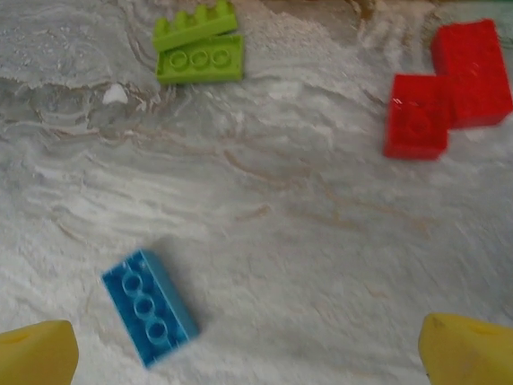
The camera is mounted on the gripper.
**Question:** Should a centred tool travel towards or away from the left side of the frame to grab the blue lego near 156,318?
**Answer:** towards

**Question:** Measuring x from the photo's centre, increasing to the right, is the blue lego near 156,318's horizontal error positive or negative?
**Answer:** negative

